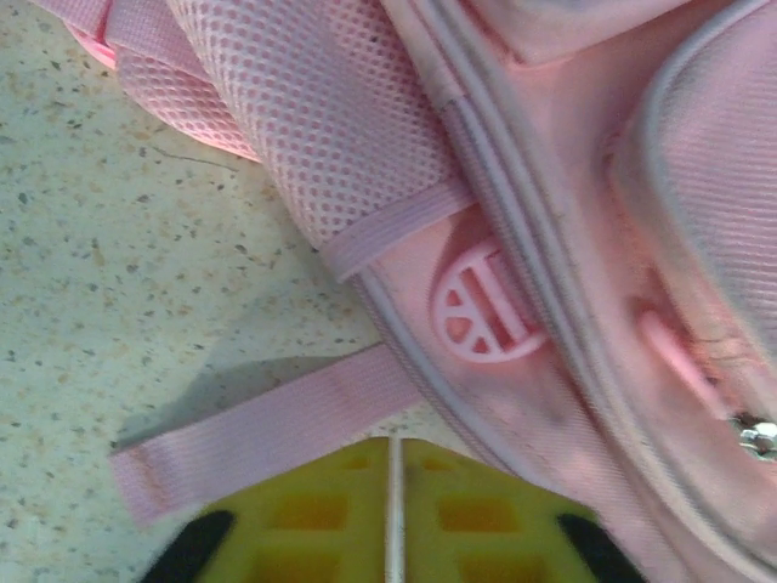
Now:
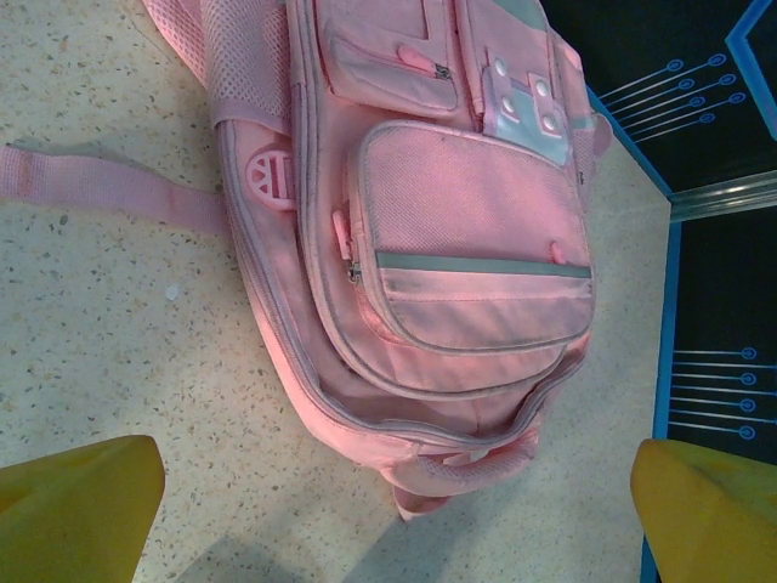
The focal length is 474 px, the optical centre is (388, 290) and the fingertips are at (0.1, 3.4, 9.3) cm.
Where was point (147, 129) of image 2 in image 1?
[259, 301]
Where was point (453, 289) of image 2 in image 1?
out of view
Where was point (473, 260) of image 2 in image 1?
out of view
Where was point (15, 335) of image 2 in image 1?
out of view
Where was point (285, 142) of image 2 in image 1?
[474, 222]
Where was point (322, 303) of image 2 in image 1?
[692, 519]
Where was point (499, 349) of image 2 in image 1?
out of view
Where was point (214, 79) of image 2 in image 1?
[298, 205]
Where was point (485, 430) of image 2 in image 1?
out of view
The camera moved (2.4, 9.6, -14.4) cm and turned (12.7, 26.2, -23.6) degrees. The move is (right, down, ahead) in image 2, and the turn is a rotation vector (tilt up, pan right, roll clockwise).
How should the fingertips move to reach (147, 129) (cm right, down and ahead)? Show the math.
Same point in image 1: (259, 301)
Lens distortion: small
Corrected for the turn = (259, 301) rotated by (-12.7, -26.2, 23.6) degrees = (-46, 301)
Parallax in x = -46 - 147 = -193 px
Pixels from centre = -46 - 388 = -434 px
Depth = (focal length × move right - pixels from centre × move ahead) / parallax = (474 × 2.4 - (-434) × (-14.4)) / (-193) = (1137.6 - 6249.6) / (-193) = -5112 / (-193) = 26.5 cm
Right of the camera ≈ -13.6 cm
Down from the camera ≈ -9.1 cm
Offset = (right, down, depth) - fingertips = (-13.6, -9.1, 26.5) - (0.1, 3.4, 9.3) = (-13.7, -12.5, 17.2) cm
Between the fingers? no
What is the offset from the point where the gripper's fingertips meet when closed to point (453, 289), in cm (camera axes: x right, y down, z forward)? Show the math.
Same point in image 1: out of view, so can't triangulate
Depth ≈ 28.9 cm
Right of the camera = (x - centre x) × depth / focal length = (453 - 388) × 28.9 / 474 = 4.0 cm
Down from the camera = (y - centre y) × depth / focal length = (289 - 290) × 28.9 / 474 = -0.1 cm
Offset = (right, down, depth) - fingertips = (4.0, -0.1, 28.9) - (0.1, 3.4, 9.3) = (3.9, -3.5, 19.6) cm
Between the fingers? no
